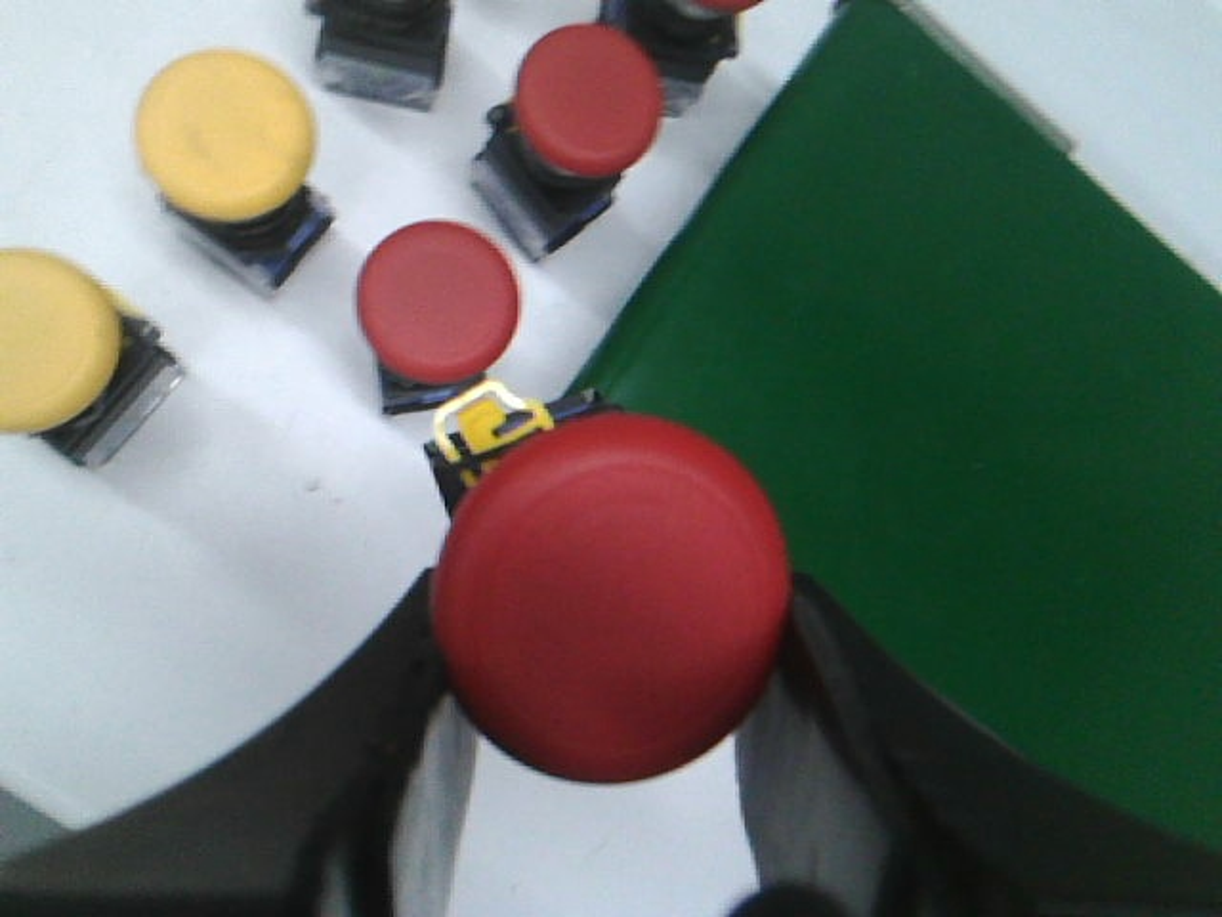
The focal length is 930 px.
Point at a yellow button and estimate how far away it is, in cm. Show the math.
Position in the image: (222, 119)
Edges: (225, 50), (225, 220)
Size in the image = 220 - 50 = 170 px
Real size ≈ 3.8 cm
Depth = focal length * real size / size in the image = 930 * 3.8 / 170 = 20.8 cm
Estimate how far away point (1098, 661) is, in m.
0.265
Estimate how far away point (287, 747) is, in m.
0.076
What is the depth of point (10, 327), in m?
0.193
